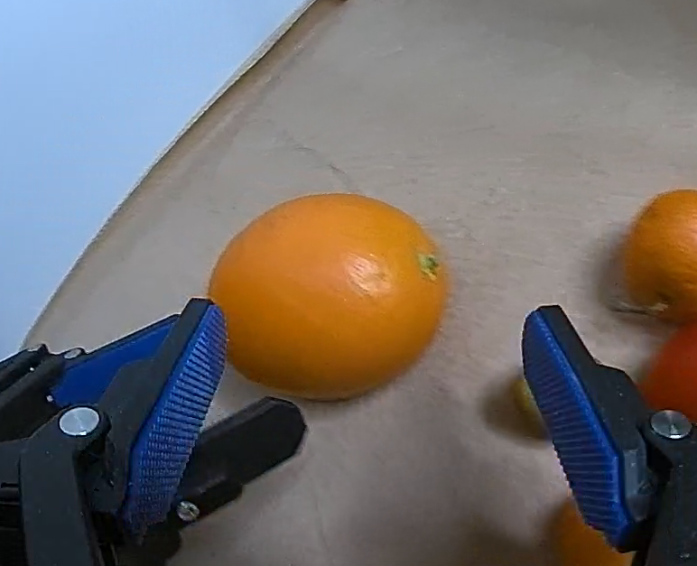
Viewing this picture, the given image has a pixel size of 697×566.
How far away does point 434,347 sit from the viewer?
17.8cm

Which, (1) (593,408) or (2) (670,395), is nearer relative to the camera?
(1) (593,408)

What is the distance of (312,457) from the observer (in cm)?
18.4

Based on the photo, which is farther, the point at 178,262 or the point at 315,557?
the point at 178,262

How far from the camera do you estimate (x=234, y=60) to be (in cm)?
25.9

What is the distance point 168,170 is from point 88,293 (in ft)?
0.257

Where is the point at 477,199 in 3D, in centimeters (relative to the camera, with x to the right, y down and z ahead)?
(4.5, -2.8, 18.7)

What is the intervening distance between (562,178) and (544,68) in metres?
0.048

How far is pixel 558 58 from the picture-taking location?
18.6 centimetres

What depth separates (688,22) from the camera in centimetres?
15.9

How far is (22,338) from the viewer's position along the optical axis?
0.926ft

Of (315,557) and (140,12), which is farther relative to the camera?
(140,12)

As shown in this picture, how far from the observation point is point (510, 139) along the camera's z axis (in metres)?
0.187

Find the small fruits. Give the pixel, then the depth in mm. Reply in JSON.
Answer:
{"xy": [691, 255], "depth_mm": 119}

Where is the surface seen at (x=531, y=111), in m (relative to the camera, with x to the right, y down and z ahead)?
(0.066, -0.060, 0.186)

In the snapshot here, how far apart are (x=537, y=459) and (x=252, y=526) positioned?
100 millimetres

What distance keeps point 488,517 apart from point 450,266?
3.28 inches

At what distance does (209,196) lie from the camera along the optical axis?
0.841 ft
